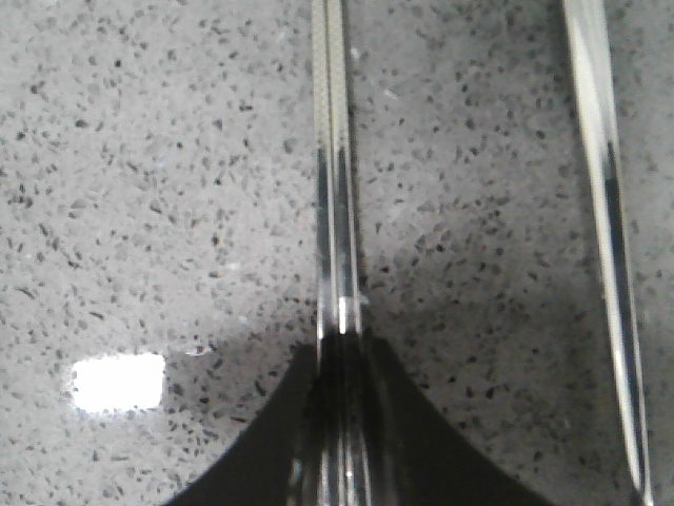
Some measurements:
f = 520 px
Depth to the surface at (215, 24), please.
(A) 7.2cm
(B) 12.5cm

B

The surface at (464, 489) vs the surface at (491, 74): is the first one farther from the camera?
(A) Yes
(B) No

B

What's the camera's distance to the surface at (457, 407)?
(A) 12.5cm
(B) 8.3cm

A

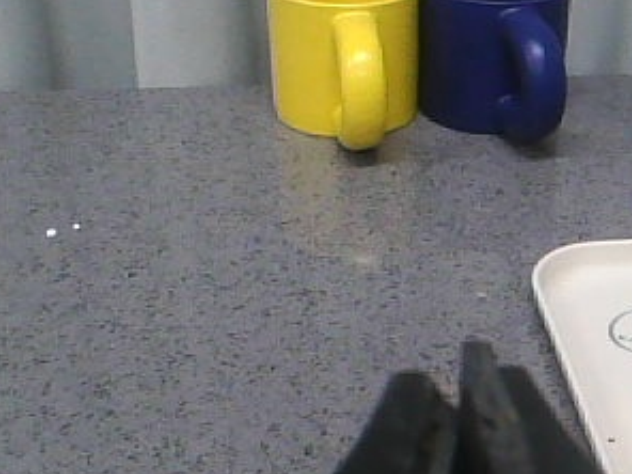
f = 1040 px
Depth to the surface at (306, 30), please.
(A) 58.5cm
(B) 82.8cm
(C) 166.0cm
(D) 117.2cm

A

The surface at (596, 445) vs the surface at (545, 274): is the first one farther from the camera?
(A) No
(B) Yes

A

What's the camera's distance to the surface at (432, 16)?
(A) 59.4cm
(B) 28.4cm

A

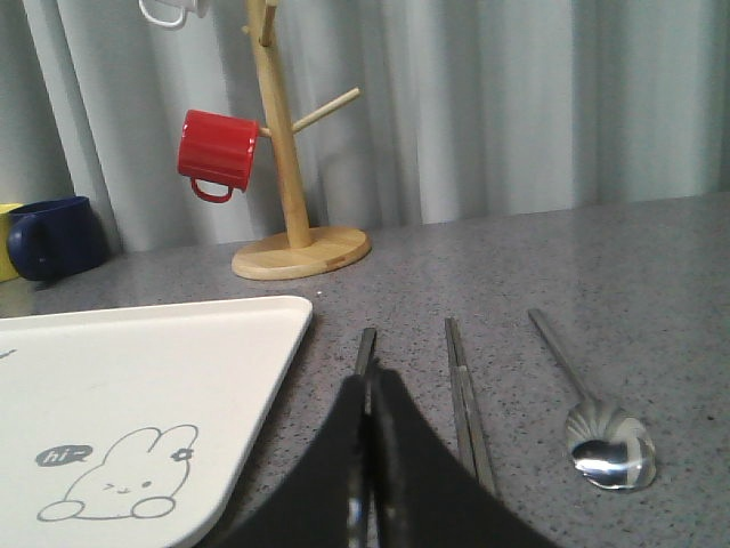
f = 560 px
Depth to the surface at (700, 43), please.
(A) 40.6cm
(B) 58.3cm

B

The surface at (112, 233) vs the surface at (657, 392): is the first one farther from the camera?
(A) Yes
(B) No

A

What's the camera's distance to the surface at (341, 215)?
(A) 130.2cm
(B) 247.7cm
(C) 68.5cm

C

